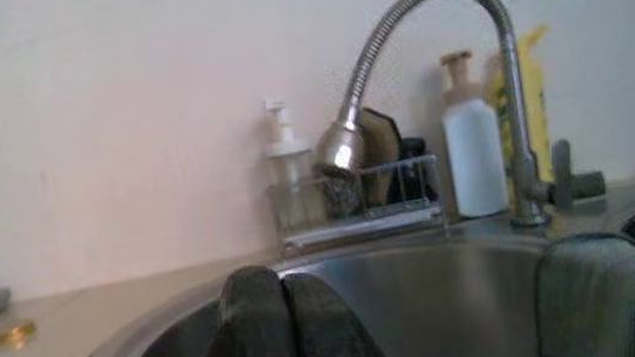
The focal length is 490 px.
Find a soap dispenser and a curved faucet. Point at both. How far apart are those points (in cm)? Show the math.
Soap dispenser: pixel (471, 130), depth ≈ 53.6 cm
Curved faucet: pixel (339, 152), depth ≈ 37.9 cm
Gap across the image ≈ 18.1 cm
Depth gap = 53.6 − 37.9 = 15.7 cm
Total distance = √(gap across the image² + depth gap²) = √(18.1² + 15.7²) = 24.0 cm
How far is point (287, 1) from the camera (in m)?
0.594
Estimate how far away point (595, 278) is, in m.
0.351
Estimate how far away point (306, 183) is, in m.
0.587
